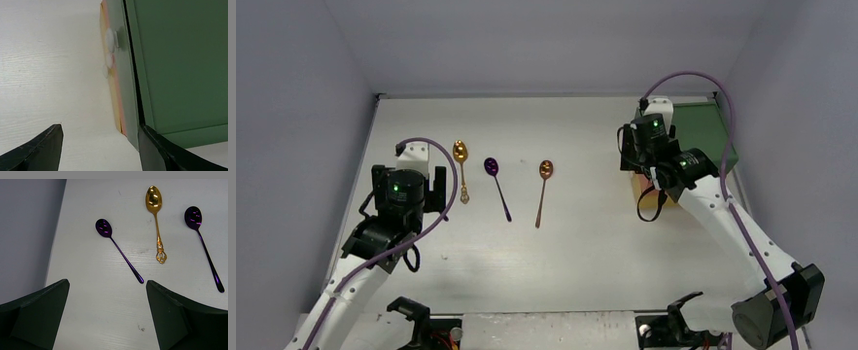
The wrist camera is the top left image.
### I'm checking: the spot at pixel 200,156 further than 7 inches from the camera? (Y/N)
Y

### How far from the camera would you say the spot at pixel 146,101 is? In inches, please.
6.1

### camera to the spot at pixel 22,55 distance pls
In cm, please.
36.0

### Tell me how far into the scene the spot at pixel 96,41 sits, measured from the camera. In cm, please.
37.5

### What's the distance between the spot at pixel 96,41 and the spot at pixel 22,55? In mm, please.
125

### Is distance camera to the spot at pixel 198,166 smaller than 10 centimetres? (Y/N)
Y

